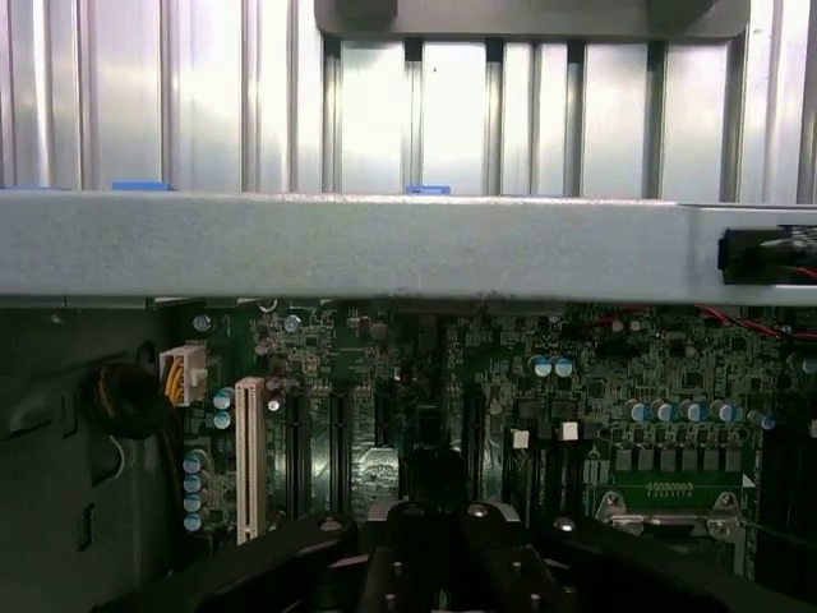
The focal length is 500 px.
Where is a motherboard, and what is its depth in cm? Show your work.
Pixel: (626, 415)
Edges: (184, 424), (761, 442)
Apparent size = √((761 − 184)² + (442 − 424)²) = 577 px
Physical size ≈ 27.2 cm
Depth = focal length × physical size / apparent size = 500 × 27.2 / 577 = 23.6 cm
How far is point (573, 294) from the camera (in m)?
0.081
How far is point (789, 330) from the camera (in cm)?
23.3
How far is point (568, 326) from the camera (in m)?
0.232
